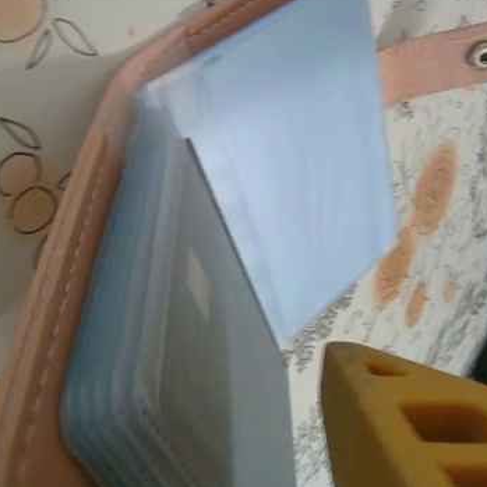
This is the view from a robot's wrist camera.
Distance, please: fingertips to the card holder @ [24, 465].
Roughly 43 mm

